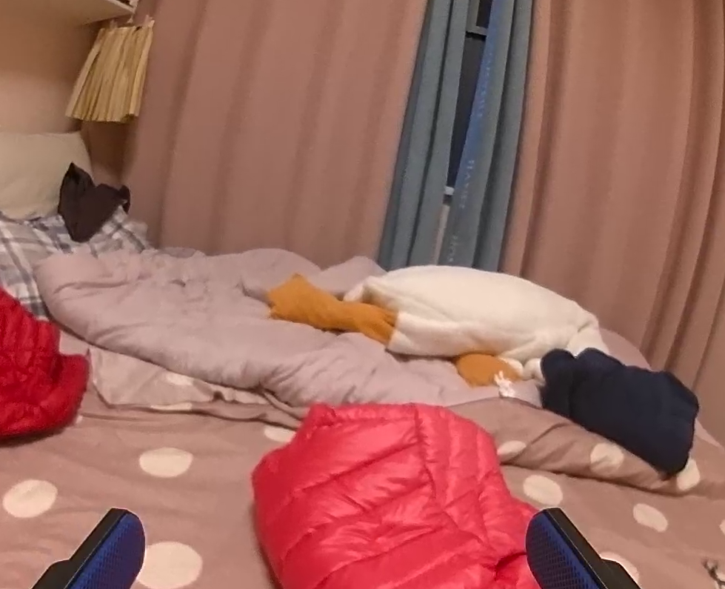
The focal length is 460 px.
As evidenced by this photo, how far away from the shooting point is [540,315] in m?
0.82

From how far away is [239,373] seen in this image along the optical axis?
697mm

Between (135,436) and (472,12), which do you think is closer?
(135,436)

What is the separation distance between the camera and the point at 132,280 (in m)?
0.94

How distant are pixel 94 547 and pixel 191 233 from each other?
1538mm

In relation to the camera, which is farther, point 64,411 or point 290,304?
point 290,304

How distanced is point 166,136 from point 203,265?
2.008ft

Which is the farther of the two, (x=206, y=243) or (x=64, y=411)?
(x=206, y=243)

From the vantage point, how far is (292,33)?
4.389ft

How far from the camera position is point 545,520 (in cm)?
9.2

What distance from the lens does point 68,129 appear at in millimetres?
1387

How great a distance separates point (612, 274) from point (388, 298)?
2.867 feet

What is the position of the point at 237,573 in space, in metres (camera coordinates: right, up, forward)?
(-0.112, -0.245, 0.339)

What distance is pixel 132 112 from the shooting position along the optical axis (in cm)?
128.3

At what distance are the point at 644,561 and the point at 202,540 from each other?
0.53 meters

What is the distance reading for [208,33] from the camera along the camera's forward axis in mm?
1359

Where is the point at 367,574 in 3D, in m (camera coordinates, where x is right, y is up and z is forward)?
(0.005, -0.186, 0.264)

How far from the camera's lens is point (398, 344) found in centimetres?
80.0

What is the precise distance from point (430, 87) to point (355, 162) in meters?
0.34

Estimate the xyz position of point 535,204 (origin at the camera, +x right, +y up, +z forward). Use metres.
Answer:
(0.519, 0.289, 1.303)

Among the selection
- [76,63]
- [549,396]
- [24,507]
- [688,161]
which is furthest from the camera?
[76,63]

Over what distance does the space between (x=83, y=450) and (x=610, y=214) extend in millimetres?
1440

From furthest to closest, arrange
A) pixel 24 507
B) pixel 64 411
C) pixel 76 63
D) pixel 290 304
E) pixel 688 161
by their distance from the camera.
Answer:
pixel 76 63 → pixel 688 161 → pixel 290 304 → pixel 64 411 → pixel 24 507
